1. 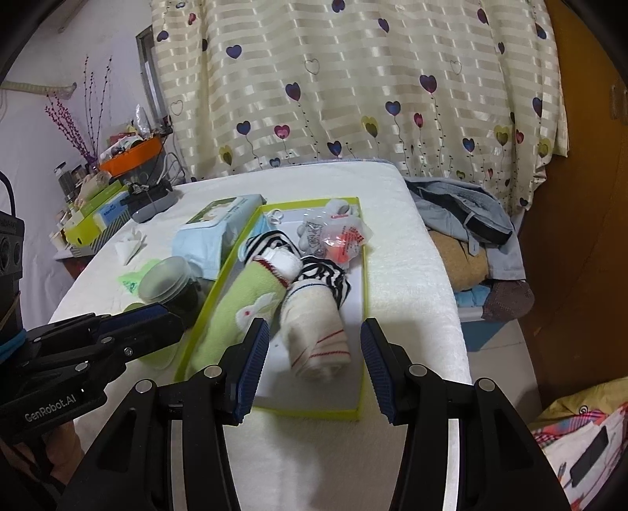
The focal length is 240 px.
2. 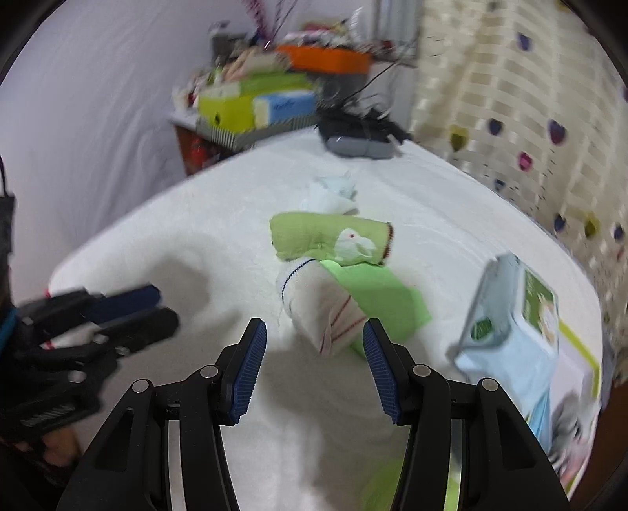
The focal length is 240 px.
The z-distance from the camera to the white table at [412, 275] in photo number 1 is 10 inches.
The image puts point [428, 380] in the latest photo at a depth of 3 inches.
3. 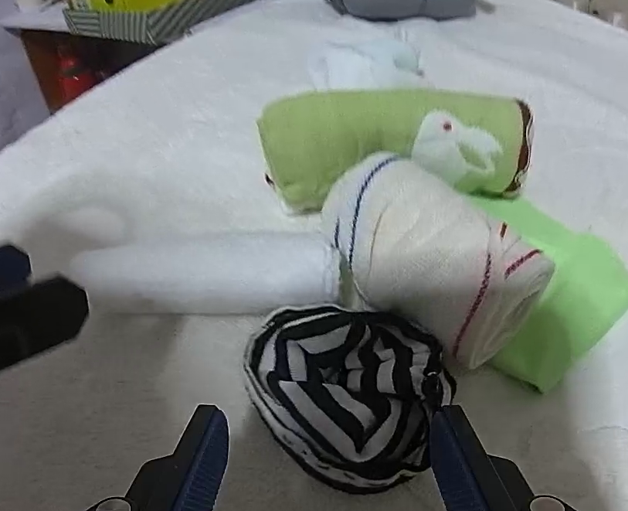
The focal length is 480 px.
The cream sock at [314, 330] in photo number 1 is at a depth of 7 inches.
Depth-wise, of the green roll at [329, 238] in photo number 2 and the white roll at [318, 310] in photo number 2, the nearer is the white roll.
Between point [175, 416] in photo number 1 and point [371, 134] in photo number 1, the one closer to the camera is point [175, 416] in photo number 1.
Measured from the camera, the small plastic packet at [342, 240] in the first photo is 9 inches away.
